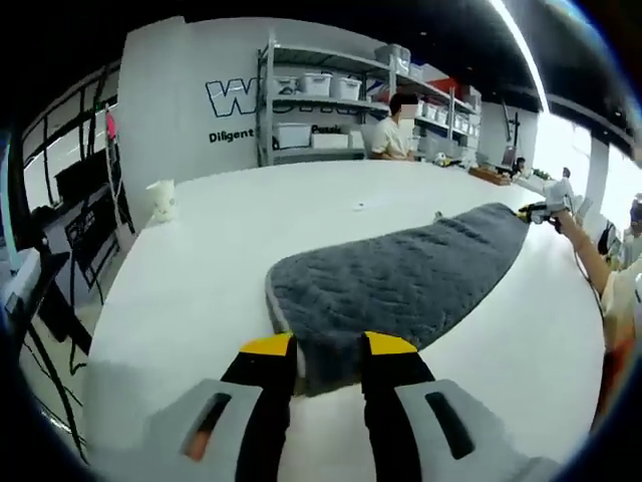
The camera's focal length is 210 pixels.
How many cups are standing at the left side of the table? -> There is one cup standing there.
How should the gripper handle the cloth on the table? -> Pinch it firmly by an edge or corner and move it slowly so it doesn't bunch up or slip.
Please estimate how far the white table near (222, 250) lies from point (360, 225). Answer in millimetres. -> 233
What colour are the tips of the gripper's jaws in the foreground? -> The tips of the jaws are yellow.
